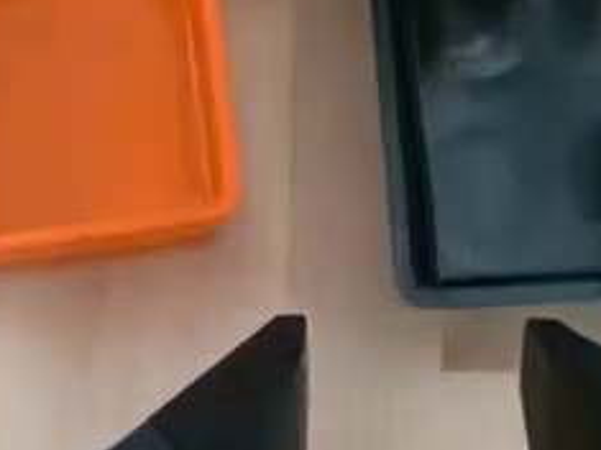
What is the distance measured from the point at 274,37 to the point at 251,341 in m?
0.194

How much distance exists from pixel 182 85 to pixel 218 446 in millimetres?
218

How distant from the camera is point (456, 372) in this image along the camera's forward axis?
24.7 cm

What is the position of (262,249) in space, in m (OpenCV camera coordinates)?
(-0.012, 0.008, 0.260)

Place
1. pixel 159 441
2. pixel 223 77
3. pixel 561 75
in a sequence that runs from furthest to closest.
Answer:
pixel 561 75 > pixel 223 77 > pixel 159 441

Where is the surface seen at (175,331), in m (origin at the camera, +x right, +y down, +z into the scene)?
(-0.038, 0.032, 0.253)

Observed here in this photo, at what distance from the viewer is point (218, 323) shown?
25.3cm

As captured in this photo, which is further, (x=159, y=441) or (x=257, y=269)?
(x=257, y=269)

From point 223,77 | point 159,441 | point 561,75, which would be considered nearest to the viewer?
point 159,441

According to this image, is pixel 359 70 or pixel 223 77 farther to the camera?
pixel 359 70

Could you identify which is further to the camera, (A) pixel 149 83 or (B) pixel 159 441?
(A) pixel 149 83

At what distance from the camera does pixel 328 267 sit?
10.14 inches

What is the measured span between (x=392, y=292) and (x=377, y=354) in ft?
0.064

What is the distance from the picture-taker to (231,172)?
0.213 m

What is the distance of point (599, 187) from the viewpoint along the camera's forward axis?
26.0 centimetres

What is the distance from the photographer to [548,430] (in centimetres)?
9.3

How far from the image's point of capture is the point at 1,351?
9.93 inches

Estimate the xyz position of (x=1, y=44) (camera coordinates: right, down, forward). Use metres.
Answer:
(-0.100, -0.060, 0.284)

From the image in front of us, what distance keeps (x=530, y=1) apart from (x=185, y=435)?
0.245 m

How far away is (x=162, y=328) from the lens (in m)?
0.253

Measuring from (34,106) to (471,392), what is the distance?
0.167 metres

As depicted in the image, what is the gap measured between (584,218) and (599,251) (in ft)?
0.038

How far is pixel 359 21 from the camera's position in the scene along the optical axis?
282mm
